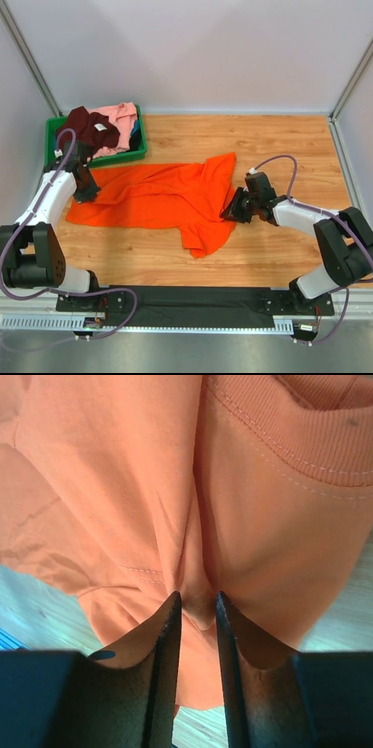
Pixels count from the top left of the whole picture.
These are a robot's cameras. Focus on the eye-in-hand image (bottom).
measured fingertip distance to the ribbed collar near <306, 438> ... 8.9 centimetres.
